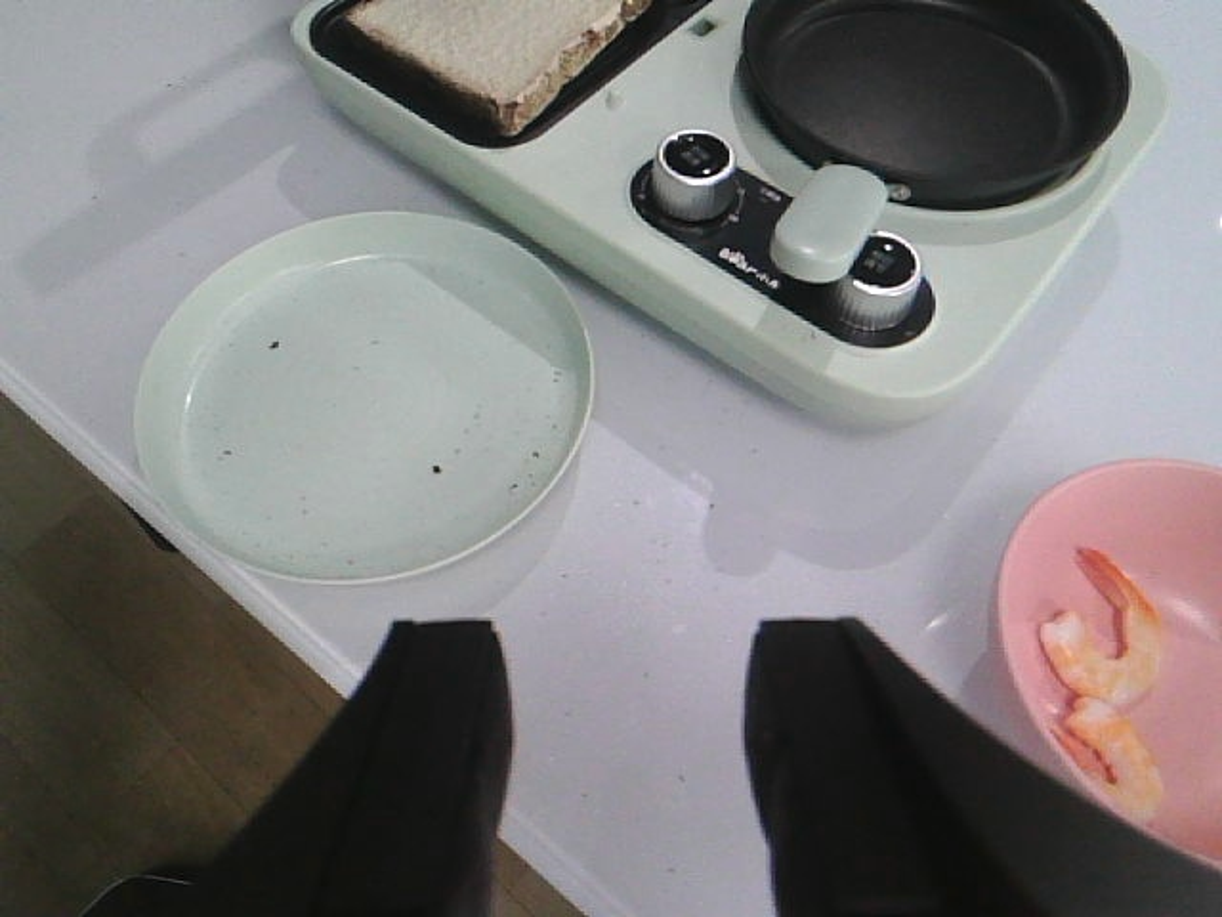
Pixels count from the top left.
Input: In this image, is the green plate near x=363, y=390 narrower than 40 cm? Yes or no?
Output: yes
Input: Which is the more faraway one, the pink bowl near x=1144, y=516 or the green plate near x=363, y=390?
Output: the green plate
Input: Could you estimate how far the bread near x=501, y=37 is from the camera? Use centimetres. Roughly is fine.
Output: around 42 cm
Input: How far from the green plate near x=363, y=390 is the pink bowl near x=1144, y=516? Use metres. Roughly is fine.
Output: around 0.31 m
